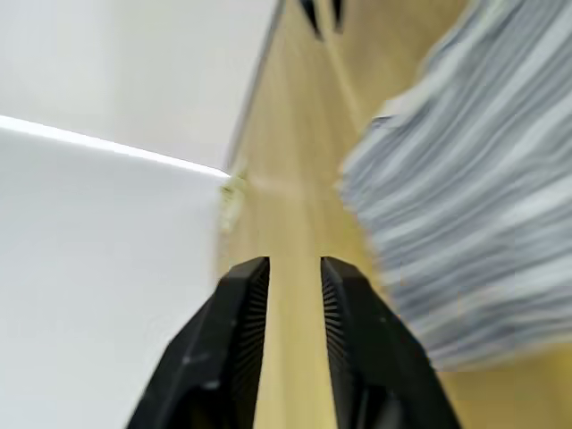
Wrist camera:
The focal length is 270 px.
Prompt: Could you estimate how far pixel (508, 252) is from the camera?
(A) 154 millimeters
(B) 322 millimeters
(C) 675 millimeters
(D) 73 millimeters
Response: A

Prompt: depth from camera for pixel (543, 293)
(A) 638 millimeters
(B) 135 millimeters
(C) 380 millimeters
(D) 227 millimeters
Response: B

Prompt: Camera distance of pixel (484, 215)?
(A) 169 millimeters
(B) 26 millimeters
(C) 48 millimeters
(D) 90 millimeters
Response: A

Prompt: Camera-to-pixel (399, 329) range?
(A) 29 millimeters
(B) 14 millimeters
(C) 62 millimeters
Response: C

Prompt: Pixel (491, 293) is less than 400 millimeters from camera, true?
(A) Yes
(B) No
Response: A

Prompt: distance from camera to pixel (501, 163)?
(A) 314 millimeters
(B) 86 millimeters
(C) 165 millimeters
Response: C

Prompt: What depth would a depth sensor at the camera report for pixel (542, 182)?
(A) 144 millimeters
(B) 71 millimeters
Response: A

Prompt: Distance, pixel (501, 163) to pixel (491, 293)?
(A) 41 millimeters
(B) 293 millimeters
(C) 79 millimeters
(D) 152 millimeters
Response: C

